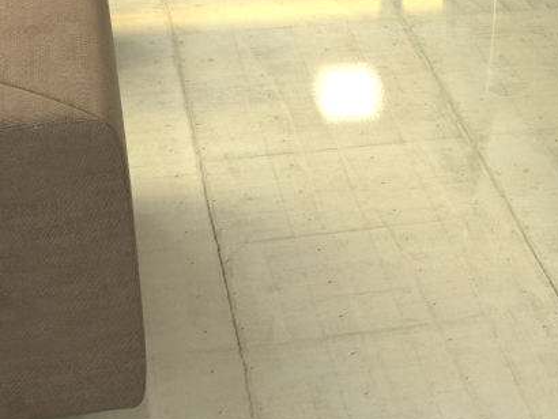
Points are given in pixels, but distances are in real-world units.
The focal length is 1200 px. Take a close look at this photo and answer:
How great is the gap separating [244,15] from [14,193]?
65.2 inches

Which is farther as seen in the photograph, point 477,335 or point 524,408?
point 477,335

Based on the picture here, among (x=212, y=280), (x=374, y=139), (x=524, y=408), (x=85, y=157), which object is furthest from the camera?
(x=374, y=139)

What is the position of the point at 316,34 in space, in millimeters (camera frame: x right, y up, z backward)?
(94, 437, -3002)

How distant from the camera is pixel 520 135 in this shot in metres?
2.61

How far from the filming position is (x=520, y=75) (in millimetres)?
2832

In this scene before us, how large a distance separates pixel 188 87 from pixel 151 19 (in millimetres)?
360

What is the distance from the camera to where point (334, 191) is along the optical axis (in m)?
2.44

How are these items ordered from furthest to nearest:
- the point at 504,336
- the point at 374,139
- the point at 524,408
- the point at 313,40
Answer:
1. the point at 313,40
2. the point at 374,139
3. the point at 504,336
4. the point at 524,408

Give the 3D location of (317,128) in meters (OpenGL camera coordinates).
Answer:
(0.09, 0.18, -2.64)

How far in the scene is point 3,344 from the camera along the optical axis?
1648 mm

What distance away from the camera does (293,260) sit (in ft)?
7.41

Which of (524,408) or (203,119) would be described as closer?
(524,408)

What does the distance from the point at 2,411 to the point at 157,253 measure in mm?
618

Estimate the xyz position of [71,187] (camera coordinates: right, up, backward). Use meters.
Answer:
(-0.26, 0.03, -1.53)

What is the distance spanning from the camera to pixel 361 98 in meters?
2.75

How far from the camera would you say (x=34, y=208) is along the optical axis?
1535 millimetres

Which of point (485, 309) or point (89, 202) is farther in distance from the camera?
point (485, 309)

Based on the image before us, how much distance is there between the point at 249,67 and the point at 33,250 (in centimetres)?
137

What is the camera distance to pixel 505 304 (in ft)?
7.04

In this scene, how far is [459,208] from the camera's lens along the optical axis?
2389 millimetres

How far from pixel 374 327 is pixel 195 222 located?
17.9 inches

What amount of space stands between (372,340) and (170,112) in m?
0.86
